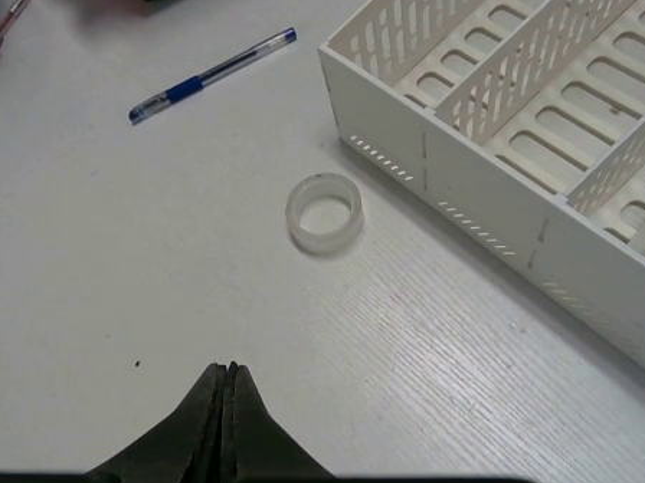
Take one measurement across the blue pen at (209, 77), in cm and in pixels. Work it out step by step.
Physical size: about 15.0 cm
Opposite edges: (130, 117), (296, 34)
Size in the image = sqrt((296 - 130)^2 + (117 - 34)^2) = 186 px
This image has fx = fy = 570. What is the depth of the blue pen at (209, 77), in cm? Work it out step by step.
Depth = focal length * physical size / size in the image = 570 * 15.0 / 186 = 46.0 cm
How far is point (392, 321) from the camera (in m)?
0.35
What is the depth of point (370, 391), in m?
0.34
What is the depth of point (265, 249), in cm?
39.7
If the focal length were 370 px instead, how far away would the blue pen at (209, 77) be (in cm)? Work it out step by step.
Depth = focal length * physical size / size in the image = 370 * 15.0 / 186 = 29.8 cm
